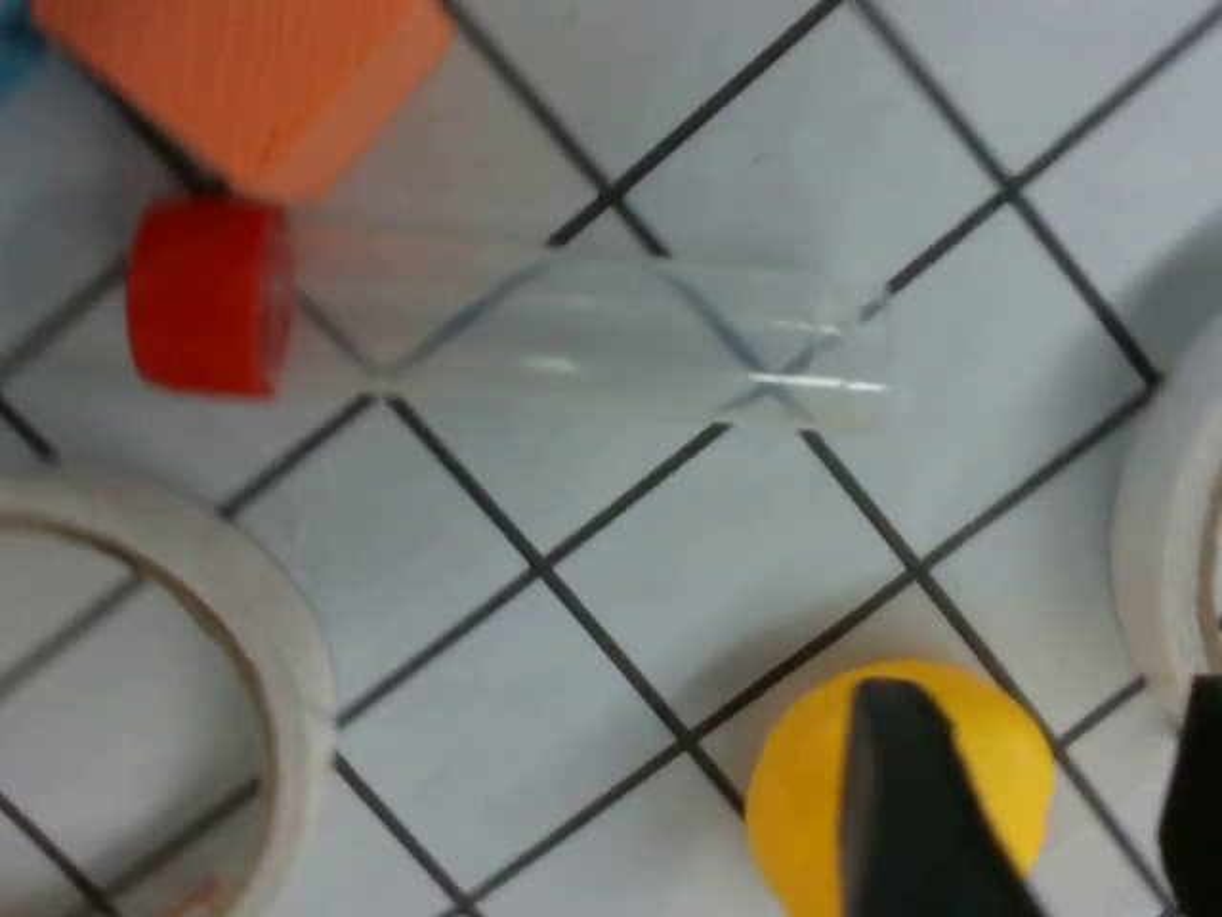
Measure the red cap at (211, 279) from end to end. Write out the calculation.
Real size: about 2.8 cm
Edge pixels: (202, 394), (218, 196)
Size in pixels = sqrt((218 - 202)^2 + (394 - 196)^2) = 199 px
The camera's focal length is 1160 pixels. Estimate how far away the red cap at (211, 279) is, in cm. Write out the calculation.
Depth = focal length * real size / size in pixels = 1160 * 2.8 / 199 = 16.3 cm
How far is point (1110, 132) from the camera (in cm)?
18.8
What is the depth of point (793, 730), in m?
0.186
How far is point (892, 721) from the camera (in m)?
0.100
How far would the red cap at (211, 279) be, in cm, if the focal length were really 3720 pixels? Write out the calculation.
Depth = focal length * real size / size in pixels = 3720 * 2.8 / 199 = 52.3 cm
